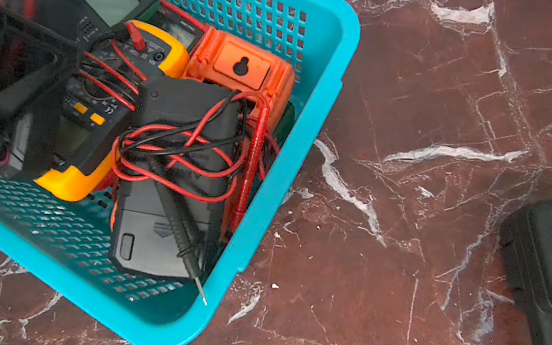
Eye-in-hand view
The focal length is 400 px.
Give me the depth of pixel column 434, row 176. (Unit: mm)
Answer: It's roughly 364 millimeters from the lens.
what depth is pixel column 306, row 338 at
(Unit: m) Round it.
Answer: Maybe 0.33 meters.
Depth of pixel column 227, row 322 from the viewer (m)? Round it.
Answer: Estimated at 0.34 meters.
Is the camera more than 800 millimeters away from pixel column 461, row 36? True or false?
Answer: false
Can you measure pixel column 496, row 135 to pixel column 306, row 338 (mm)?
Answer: Looks like 244 millimeters.
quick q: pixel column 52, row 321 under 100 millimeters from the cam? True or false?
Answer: false
